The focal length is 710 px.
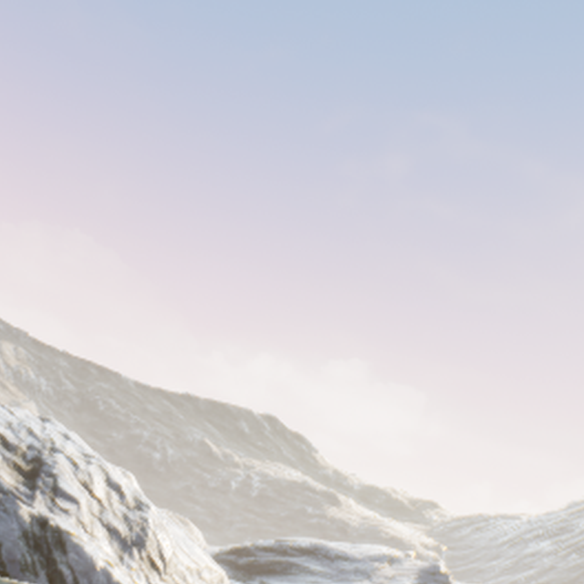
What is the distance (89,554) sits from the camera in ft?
53.3

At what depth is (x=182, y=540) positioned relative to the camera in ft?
102

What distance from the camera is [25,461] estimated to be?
22234 mm

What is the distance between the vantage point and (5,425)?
78.4 ft

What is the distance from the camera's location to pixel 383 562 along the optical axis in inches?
1424

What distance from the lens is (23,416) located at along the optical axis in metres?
26.6
